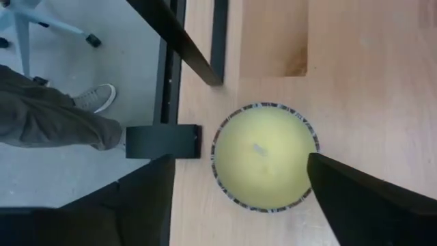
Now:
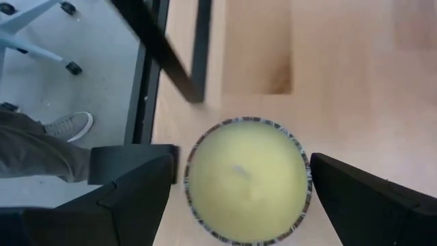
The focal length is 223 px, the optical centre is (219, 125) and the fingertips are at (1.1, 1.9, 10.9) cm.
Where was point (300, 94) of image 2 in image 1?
[315, 75]
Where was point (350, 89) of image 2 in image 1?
[365, 69]
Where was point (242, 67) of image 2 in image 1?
[259, 50]
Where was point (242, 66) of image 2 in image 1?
[259, 49]
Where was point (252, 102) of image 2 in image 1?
[269, 85]
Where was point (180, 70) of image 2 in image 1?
[200, 58]
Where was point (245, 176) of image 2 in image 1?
[264, 154]
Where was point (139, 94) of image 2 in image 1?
[164, 78]
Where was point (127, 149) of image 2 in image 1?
[156, 129]
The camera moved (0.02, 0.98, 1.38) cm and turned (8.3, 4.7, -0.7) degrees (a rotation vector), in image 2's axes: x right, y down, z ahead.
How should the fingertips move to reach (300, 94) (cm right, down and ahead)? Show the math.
In image 1: (315, 75)
Lens distortion: small
With the camera's turn undone = (315, 75) rotated by (-8.3, -4.7, 0.7) degrees = (293, 110)
Parallax in y = 110 - 94 = 16 px
Pixels from centre = 110 - 125 = -15 px
Depth = (focal length × move down - pixels from centre × move ahead) / parallax = (223 × 0.98 - (-15) × 1.38) / 16 = (218.54 - (-20.7)) / 16 = 239.24 / 16 = 15.0 cm
Right of the camera = (x - centre x) × depth / focal length = (300 - 219) × 15.0 / 223 = 5.4 cm
Down from the camera = (y - centre y) × depth / focal length = (94 - 125) × 15.0 / 223 = -2.1 cm
Offset = (right, down, depth) - fingertips = (5.4, -2.1, 15.0) - (1.1, 1.9, 10.9) = (4.3, -4.0, 4.1) cm
Is that point where the fingertips would close? no
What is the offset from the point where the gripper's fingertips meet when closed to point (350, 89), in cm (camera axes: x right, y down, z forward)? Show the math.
In image 1: (365, 69)
Lens distortion: small
With the camera's turn undone = (365, 69) rotated by (-8.3, -4.7, 0.7) degrees = (338, 106)
Parallax in y = 106 - 89 = 17 px
Pixels from centre = 106 - 125 = -19 px
Depth = (focal length × move down - pixels from centre × move ahead) / parallax = (223 × 0.98 - (-19) × 1.38) / 17 = (218.54 - (-26.22)) / 17 = 244.76 / 17 = 14.4 cm
Right of the camera = (x - centre x) × depth / focal length = (350 - 219) × 14.4 / 223 = 8.5 cm
Down from the camera = (y - centre y) × depth / focal length = (89 - 125) × 14.4 / 223 = -2.3 cm
Offset = (right, down, depth) - fingertips = (8.5, -2.3, 14.4) - (1.1, 1.9, 10.9) = (7.4, -4.2, 3.5) cm
Is that point where the fingertips would close? no
